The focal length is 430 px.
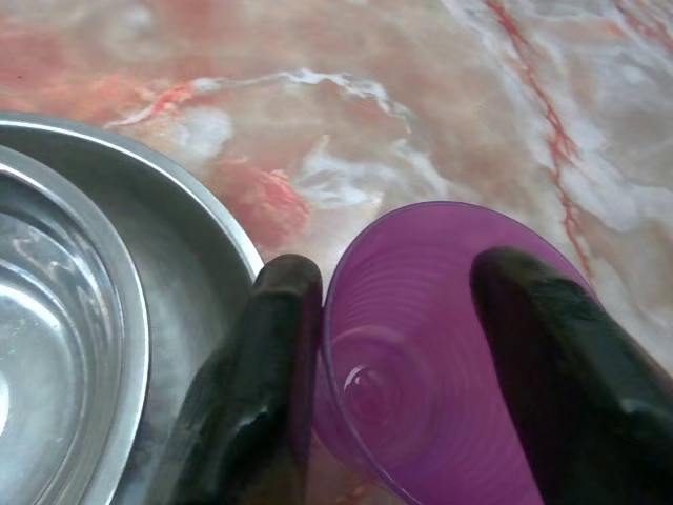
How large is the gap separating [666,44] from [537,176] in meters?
0.241

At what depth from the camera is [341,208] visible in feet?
0.668

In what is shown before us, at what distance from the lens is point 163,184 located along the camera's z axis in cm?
15.9

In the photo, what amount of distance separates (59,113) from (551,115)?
0.285 m

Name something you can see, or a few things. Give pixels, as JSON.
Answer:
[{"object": "empty purple cup", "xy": [443, 347]}]

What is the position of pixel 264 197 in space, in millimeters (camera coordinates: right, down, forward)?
(-32, -25, 196)

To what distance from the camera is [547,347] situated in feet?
0.221

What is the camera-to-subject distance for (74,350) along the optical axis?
0.137m

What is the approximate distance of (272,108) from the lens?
223 mm

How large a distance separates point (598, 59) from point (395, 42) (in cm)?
17.4

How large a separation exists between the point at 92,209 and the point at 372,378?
0.365 ft

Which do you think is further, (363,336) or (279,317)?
(363,336)

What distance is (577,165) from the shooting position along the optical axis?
10.33 inches

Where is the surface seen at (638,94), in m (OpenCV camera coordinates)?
(0.229, -0.118, 0.315)

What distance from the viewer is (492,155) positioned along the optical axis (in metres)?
0.249

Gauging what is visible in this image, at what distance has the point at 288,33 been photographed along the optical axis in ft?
0.835

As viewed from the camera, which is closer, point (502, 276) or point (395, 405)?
point (502, 276)

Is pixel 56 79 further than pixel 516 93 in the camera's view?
No
